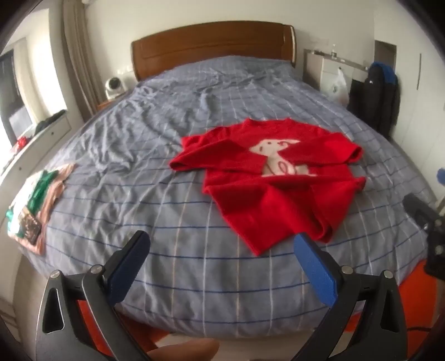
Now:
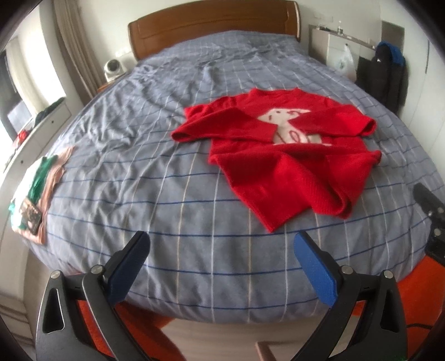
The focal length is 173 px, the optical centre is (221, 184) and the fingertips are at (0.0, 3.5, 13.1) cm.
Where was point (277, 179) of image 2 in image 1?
[264, 209]
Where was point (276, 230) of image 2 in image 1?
[262, 254]
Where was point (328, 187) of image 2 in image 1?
[311, 215]
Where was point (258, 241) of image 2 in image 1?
[246, 263]
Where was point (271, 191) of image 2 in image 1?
[258, 220]
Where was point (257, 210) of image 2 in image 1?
[245, 236]
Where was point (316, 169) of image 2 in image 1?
[300, 199]
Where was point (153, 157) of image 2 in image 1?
[152, 184]
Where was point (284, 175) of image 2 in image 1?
[270, 205]
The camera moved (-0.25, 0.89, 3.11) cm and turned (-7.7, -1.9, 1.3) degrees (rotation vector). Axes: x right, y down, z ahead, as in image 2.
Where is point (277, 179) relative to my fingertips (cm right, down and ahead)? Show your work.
Same point in image 1: (264, 209)
Lens distortion: small
Without the rotation = (264, 209) rotated by (7.7, 1.9, -1.3) degrees = (270, 185)
Shift in x = 270 - 277 = -7 px, too small to triangulate
Depth by eye ≈ 24.7 cm
Right of the camera ≈ 8.4 cm
Down from the camera ≈ -0.7 cm
From the fingertips = (right, down, depth) - fingertips = (8.4, -0.7, 24.7) - (0.0, 3.5, 13.1) = (8.4, -4.2, 11.6) cm
Would closing now pinch that exact spot? no
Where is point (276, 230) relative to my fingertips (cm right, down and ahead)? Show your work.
Same point in image 1: (262, 254)
Lens distortion: small
Without the rotation = (262, 254) rotated by (7.7, 1.9, -1.3) degrees = (267, 228)
Shift in x = 267 - 276 = -9 px, too small to triangulate
Depth by eye ≈ 22.0 cm
Right of the camera ≈ 7.5 cm
Down from the camera ≈ 6.4 cm
From the fingertips = (right, down, depth) - fingertips = (7.5, 6.4, 22.0) - (0.0, 3.5, 13.1) = (7.5, 2.9, 8.9) cm
Would closing now pinch that exact spot? no
